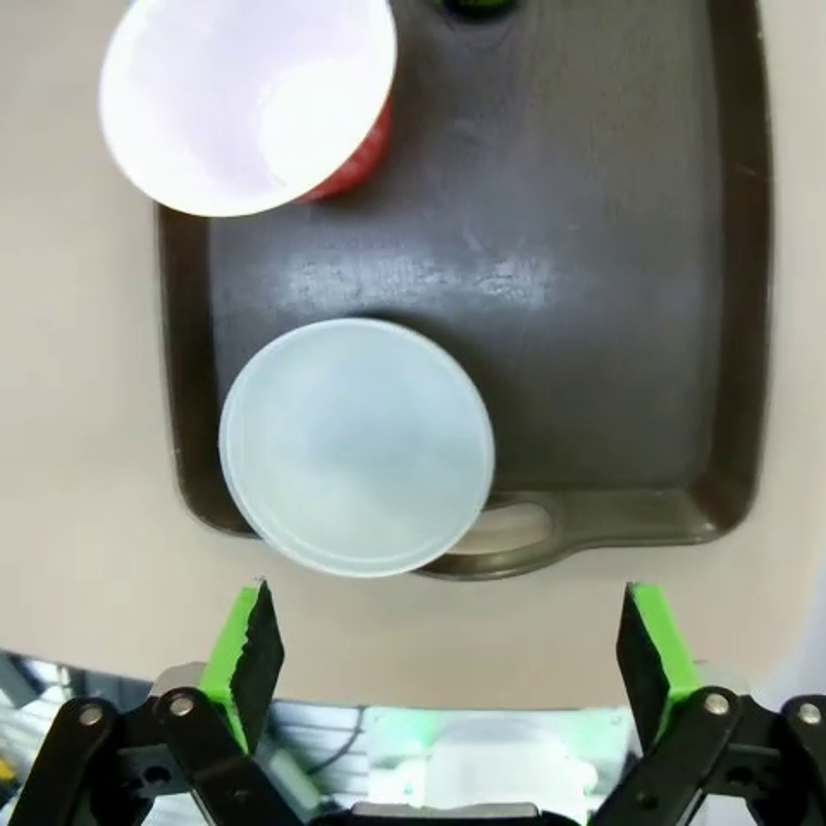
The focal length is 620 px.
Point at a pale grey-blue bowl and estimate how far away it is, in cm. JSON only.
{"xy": [355, 446], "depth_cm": 28.2}
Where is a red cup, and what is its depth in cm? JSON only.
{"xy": [250, 97], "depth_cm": 17.5}
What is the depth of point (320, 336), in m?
0.25
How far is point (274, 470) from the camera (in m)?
0.27
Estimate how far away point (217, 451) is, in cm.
30.7
